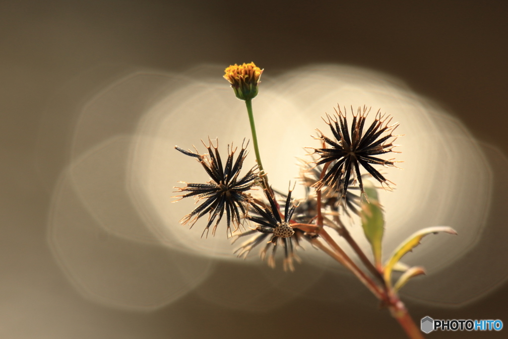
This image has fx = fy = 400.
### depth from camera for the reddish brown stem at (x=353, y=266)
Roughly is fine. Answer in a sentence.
The camera sees the reddish brown stem at (x=353, y=266) at a depth of 9 cm.

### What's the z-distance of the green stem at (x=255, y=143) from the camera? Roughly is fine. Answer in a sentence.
The camera depth at the green stem at (x=255, y=143) is 8 cm.

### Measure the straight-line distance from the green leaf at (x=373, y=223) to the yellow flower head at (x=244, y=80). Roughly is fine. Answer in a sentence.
The segment joining the green leaf at (x=373, y=223) and the yellow flower head at (x=244, y=80) has a length of 4 cm.

